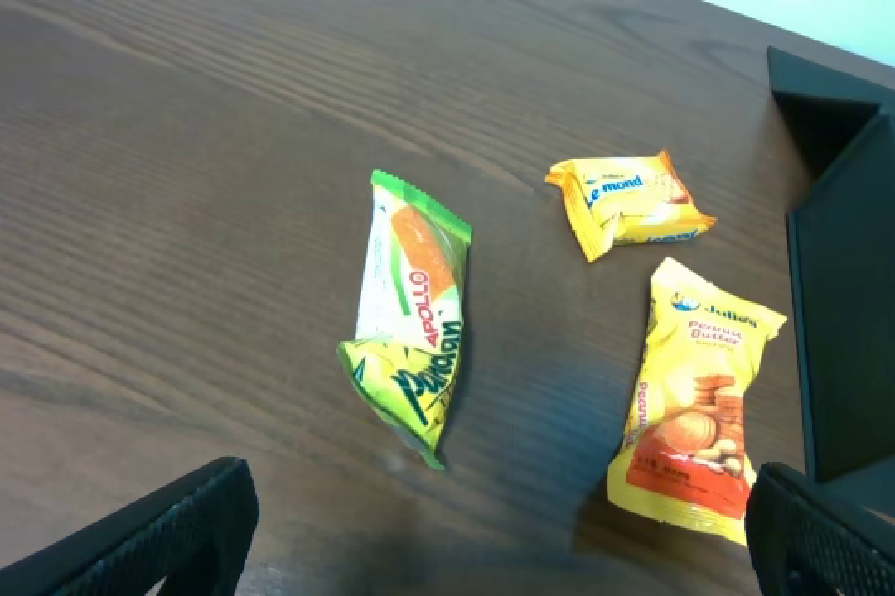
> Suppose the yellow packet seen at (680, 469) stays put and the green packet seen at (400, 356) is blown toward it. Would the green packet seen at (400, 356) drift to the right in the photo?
yes
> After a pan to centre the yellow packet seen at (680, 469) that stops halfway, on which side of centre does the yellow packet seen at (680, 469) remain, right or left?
right
